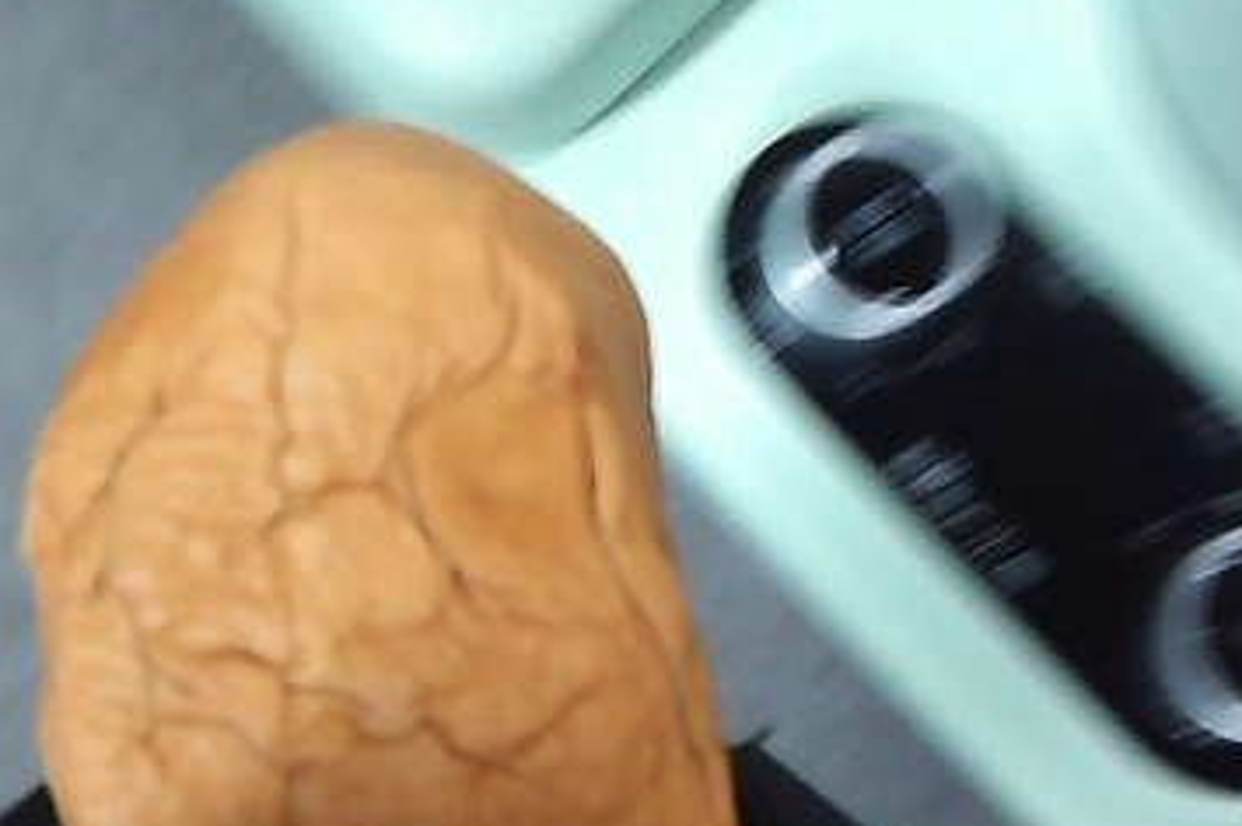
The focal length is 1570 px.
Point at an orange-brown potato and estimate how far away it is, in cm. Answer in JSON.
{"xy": [390, 764], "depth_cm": 10.1}
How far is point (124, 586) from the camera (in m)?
0.10
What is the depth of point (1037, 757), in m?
0.26
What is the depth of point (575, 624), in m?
0.10
